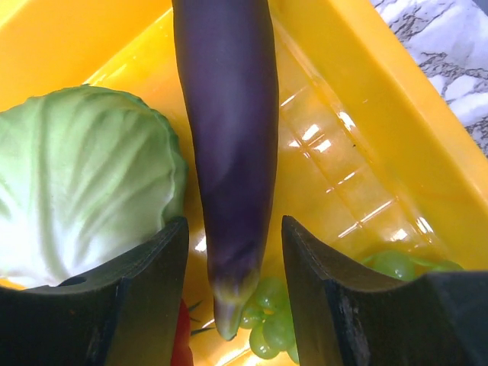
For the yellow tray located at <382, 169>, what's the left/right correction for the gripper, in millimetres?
right: 83 millimetres

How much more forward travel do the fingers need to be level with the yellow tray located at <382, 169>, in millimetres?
roughly 32 millimetres

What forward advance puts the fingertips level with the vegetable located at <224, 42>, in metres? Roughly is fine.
roughly 0.05 metres

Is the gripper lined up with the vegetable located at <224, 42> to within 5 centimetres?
no

